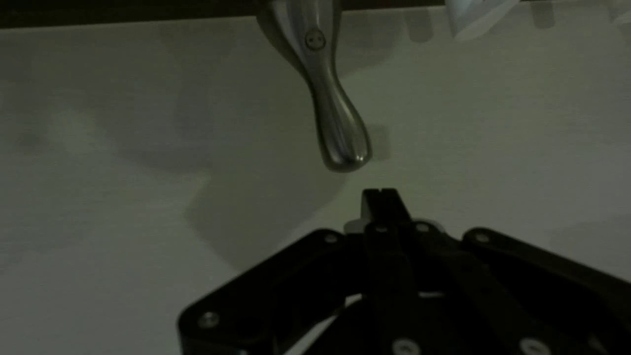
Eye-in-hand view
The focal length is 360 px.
(1) Need depth of point <302, 104> from the camera. Round it.
Solution: 12 inches
(2) Work out how far point <610, 45> is from point <551, 113>. Round it.
Solution: 4 inches
(3) what depth is point <260, 56> at
Round it.
Solution: 12 inches
(4) What's the distance to point <579, 200> from the camera position? Round it.
Solution: 14 inches
(5) What's the depth of point <333, 206> in this frame? Round it.
Solution: 12 inches
(6) Is point <551, 113> or is point <24, 144> the farther one from the camera?
Solution: point <551, 113>
(7) Compute the depth of point <610, 45> in camera coordinates. Round it.
Solution: 15 inches
